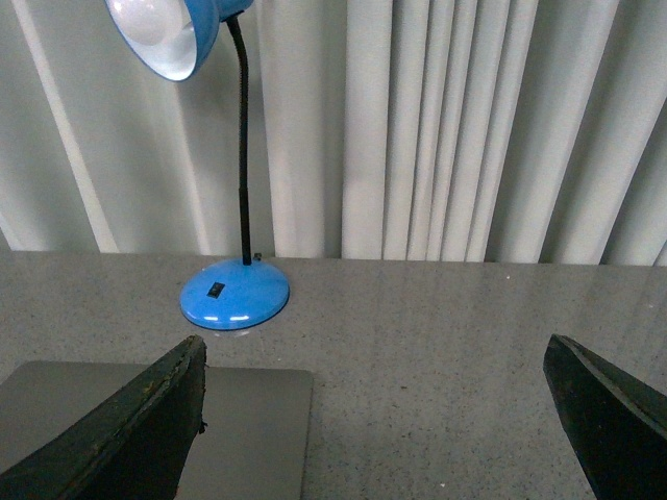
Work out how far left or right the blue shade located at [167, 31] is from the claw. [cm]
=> 15.3 centimeters to the left
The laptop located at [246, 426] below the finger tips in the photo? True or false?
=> True
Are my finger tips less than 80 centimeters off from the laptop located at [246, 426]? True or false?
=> True
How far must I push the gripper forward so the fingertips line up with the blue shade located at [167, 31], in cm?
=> 32.6 centimeters
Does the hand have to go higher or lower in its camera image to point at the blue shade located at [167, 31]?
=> Up
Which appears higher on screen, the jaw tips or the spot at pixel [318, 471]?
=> The jaw tips
